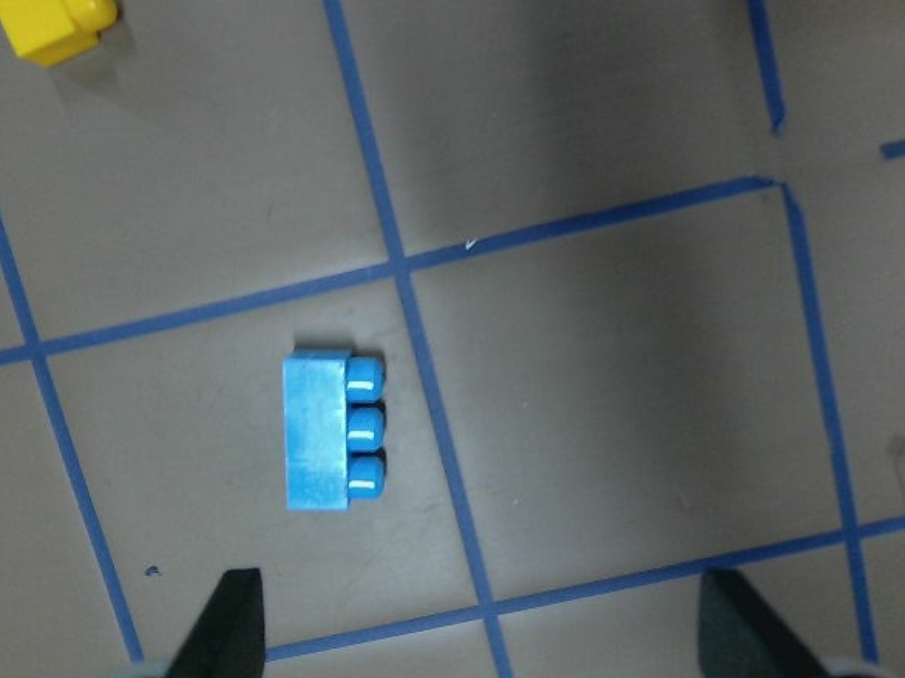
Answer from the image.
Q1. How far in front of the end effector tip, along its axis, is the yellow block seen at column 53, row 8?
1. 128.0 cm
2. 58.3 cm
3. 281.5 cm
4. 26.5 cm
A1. 4.

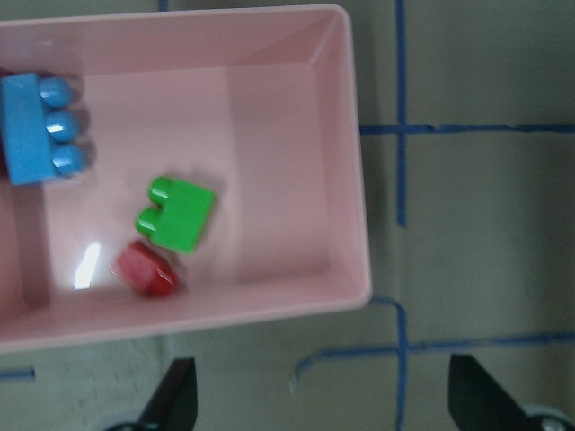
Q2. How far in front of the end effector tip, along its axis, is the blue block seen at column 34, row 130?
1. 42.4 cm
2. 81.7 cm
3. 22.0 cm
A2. 3.

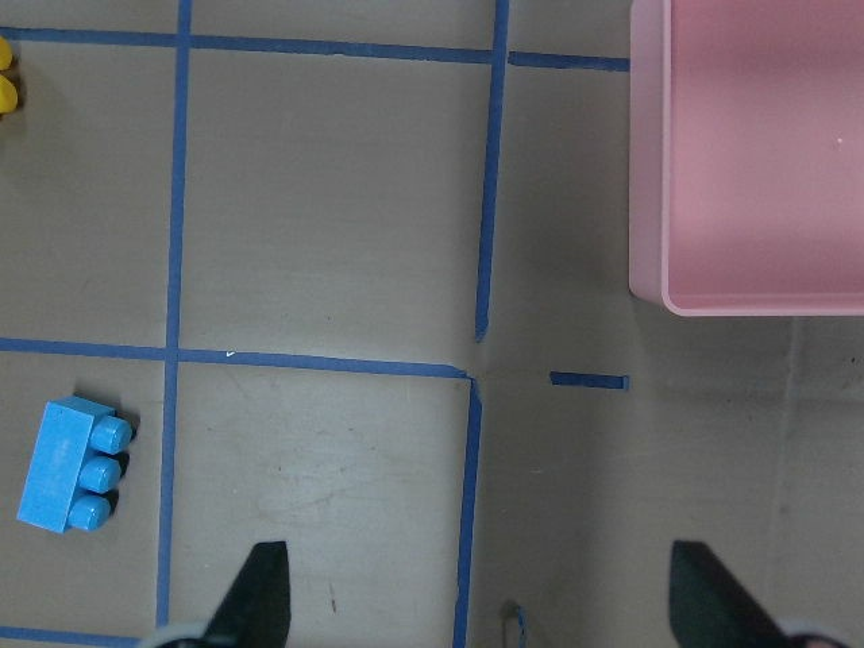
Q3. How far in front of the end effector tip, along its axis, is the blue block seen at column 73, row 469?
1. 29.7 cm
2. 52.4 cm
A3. 1.

